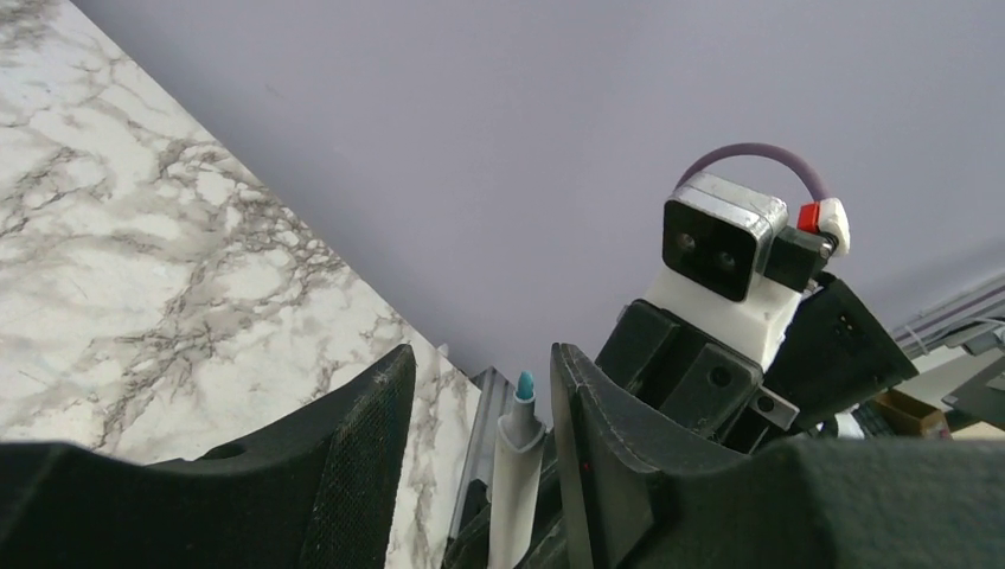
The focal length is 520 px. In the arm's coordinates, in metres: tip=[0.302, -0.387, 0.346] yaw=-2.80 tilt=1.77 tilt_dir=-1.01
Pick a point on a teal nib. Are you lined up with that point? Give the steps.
Teal nib: pixel (524, 385)
Where the gripper would land, going straight down: below the image
Offset right in the image ≈ -0.001 m
Offset up in the image ≈ -0.025 m, after correcting for the viewing angle (in raw pixels, the point is above the landing spot)
Image right, in the arm's axes = (cos(yaw), sin(yaw)) = (cos(-2.80), sin(-2.80)) = (-0.942, -0.335)
Image up, in the arm's axes = (-sin(yaw), cos(yaw)) = (0.335, -0.942)
Move = offset right * image right + offset up * image up = -0.001 * (-0.942, -0.335) + (-0.025) * (0.335, -0.942) = (-0.007, 0.024) m
Target = tip + move = (0.302, -0.387) + (-0.007, 0.024) = (0.295, -0.363) m
Distance to move = sqrt((-0.007)^2 + 0.024^2) = 0.025 m
Lined up (within 0.02 m)? 0.025 >= 0.02, so no
